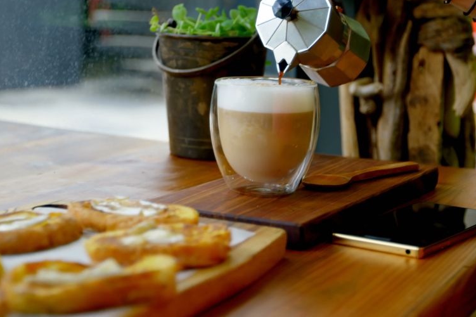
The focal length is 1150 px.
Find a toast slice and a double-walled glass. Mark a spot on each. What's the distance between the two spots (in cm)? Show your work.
Toast slice: at (163, 243), depth ≈ 74.9 cm
Double-walled glass: at (265, 132), depth ≈ 92.9 cm
Difference in the image plane ≈ 9.8 cm
Depth difference = 92.9 - 74.9 = 18.0 cm
Straight-line distance = √(difference in the image plane² + depth difference²) = √(9.8² + 18.0²) = 20.5 cm
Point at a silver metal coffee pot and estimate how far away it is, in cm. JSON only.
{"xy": [311, 30], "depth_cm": 90.4}
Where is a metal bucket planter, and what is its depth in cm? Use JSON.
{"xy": [199, 83], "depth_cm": 113.7}
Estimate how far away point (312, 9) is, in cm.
90.3
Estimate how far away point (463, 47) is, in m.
1.281
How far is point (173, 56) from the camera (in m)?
1.141
